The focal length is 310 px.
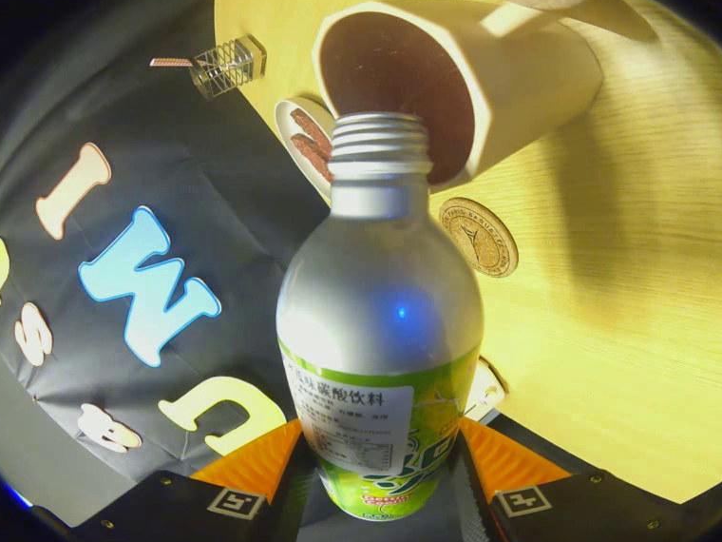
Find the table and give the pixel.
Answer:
(668,321)

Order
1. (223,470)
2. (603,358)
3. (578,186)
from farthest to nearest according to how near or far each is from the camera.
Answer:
(603,358) > (578,186) > (223,470)

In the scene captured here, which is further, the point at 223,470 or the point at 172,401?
the point at 172,401

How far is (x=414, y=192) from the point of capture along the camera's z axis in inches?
3.19

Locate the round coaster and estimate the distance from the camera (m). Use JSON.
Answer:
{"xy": [478, 236], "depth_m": 0.293}

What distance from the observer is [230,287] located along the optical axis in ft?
2.191

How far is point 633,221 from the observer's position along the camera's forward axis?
13.8 centimetres

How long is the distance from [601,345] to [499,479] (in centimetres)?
23.9

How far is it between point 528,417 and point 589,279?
1.288 feet

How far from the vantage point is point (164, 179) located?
60.8cm

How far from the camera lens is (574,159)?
150 millimetres

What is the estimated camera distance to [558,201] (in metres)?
0.185

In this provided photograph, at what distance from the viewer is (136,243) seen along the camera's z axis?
0.605m

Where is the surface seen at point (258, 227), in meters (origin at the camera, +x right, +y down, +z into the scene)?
(-0.230, -0.114, 0.672)

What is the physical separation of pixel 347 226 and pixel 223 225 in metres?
0.658

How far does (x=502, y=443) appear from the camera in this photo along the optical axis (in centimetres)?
9.9

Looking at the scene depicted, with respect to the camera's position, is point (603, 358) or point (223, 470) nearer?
point (223, 470)

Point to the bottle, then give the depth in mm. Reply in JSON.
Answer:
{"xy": [378, 321], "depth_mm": 72}

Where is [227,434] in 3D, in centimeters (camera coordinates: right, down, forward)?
(-37.9, 49.8, 68.6)

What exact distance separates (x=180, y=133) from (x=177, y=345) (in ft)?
1.952

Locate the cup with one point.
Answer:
(450, 86)
